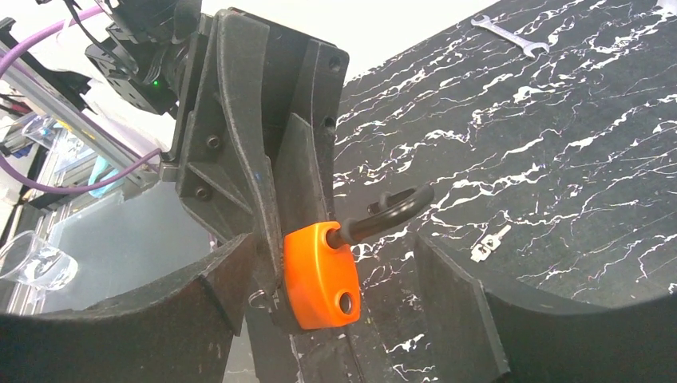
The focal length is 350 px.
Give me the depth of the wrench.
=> It's about 585 mm away.
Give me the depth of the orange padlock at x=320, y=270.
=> It's about 136 mm away.
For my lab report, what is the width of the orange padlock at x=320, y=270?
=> 31 mm or so.
